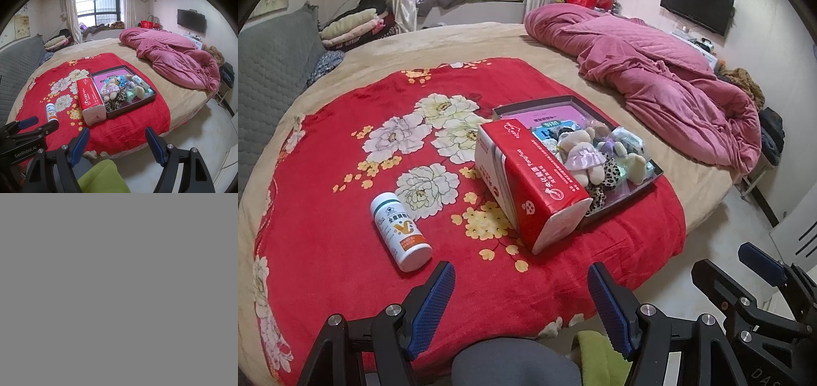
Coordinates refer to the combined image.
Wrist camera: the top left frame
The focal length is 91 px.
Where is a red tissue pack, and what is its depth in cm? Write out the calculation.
Pixel: (89, 98)
Edges: (79, 104), (101, 98)
Size in pixels = √((101 − 79)² + (104 − 98)²) = 23 px
Real size ≈ 7.3 cm
Depth = focal length × real size ÷ size in pixels = 91 × 7.3 ÷ 23 = 28.9 cm
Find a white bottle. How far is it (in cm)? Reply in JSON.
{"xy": [51, 113], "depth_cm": 29.9}
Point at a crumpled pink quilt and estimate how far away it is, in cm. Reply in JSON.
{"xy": [171, 56], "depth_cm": 45.1}
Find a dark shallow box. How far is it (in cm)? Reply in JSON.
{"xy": [154, 95], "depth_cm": 35.5}
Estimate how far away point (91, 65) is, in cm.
62.4
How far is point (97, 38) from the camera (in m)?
2.339
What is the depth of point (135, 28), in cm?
89.5
